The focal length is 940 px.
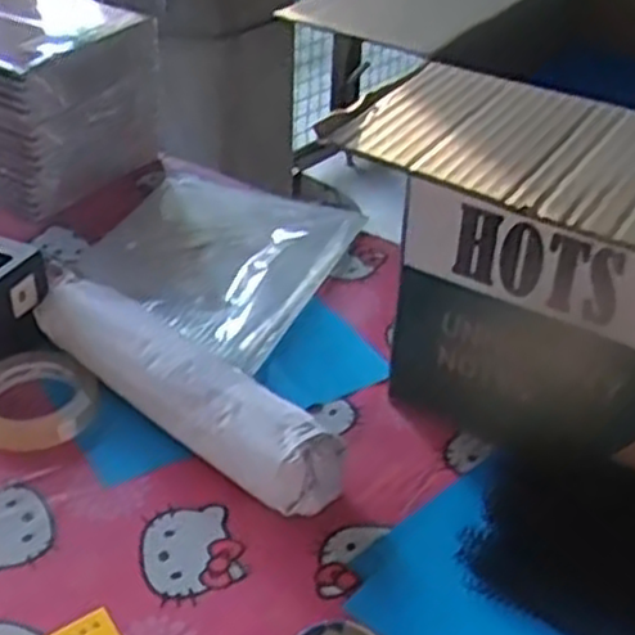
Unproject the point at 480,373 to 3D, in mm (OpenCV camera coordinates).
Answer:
(126, 44, 737)

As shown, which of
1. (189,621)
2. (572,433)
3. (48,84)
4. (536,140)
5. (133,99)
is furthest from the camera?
(133,99)

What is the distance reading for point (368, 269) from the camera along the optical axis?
39.72 inches

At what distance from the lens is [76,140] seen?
1.095m

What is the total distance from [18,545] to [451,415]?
1.159ft

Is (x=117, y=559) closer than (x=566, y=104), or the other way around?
(x=566, y=104)

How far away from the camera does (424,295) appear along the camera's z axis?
738 millimetres

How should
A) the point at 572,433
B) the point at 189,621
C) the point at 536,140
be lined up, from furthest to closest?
the point at 572,433 → the point at 189,621 → the point at 536,140

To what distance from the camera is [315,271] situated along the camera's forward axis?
989 mm

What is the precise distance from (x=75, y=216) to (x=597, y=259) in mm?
752

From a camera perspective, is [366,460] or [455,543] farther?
[366,460]

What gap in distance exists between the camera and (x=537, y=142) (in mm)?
539

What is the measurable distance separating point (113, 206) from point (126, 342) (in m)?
0.469

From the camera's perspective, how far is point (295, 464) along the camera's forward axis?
65.9 cm

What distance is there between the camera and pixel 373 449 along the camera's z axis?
76.2cm

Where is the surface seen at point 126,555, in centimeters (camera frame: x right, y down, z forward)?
(-13.7, 17.1, 66.5)

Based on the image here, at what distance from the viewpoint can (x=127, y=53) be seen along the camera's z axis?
1.099 m

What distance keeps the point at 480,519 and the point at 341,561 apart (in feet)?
0.352

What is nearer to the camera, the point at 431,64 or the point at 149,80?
the point at 431,64

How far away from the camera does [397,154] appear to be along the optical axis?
0.531m

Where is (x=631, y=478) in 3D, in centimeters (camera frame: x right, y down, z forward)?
(23.2, 11.9, 70.1)

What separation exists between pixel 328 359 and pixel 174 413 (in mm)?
184

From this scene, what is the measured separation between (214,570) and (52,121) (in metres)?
0.569
